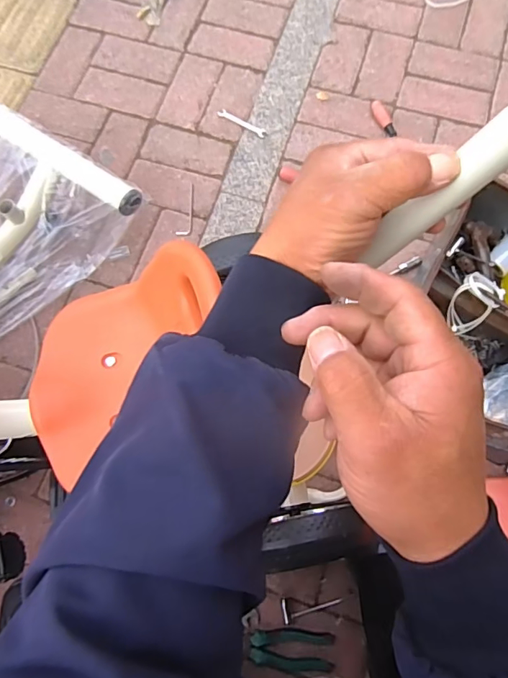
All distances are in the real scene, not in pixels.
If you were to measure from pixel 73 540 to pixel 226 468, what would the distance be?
88 millimetres

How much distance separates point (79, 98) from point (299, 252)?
0.979 m

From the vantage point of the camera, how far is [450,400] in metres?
0.204

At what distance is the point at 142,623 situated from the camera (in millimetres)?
226

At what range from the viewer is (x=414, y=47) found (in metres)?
1.066

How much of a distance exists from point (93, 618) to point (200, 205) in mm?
860

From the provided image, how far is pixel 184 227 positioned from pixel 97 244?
0.173m

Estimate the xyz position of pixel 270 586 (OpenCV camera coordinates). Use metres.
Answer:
(0.027, 0.398, 0.765)

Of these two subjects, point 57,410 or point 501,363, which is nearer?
point 57,410

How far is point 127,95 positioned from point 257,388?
3.289 ft

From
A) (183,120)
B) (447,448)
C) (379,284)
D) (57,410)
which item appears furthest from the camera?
(183,120)

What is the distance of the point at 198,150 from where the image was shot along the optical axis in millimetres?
1009

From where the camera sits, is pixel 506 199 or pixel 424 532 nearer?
pixel 424 532

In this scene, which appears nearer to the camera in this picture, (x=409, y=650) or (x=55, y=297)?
(x=409, y=650)

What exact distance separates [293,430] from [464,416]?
0.101m

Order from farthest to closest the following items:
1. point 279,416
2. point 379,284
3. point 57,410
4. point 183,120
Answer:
point 183,120 → point 57,410 → point 279,416 → point 379,284

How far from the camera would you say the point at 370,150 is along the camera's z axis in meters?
0.286

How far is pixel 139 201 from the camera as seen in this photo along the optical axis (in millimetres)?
819

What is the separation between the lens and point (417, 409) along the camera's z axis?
0.207 metres

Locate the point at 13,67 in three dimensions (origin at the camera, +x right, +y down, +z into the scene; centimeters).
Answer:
(-52.6, -59.4, 104.0)

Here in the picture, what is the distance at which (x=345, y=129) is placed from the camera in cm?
101.4

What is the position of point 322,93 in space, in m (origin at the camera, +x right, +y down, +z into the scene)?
(0.150, -0.538, 1.041)

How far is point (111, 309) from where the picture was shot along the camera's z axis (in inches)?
21.83
